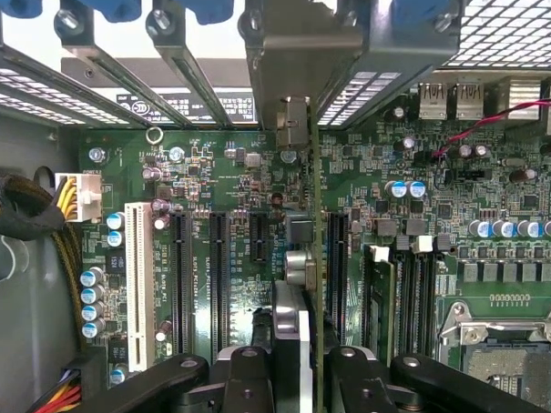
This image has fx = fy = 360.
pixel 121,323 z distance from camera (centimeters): 18.9
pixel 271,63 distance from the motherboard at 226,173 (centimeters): 10.0
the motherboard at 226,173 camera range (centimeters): 18.7
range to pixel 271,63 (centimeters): 9.2
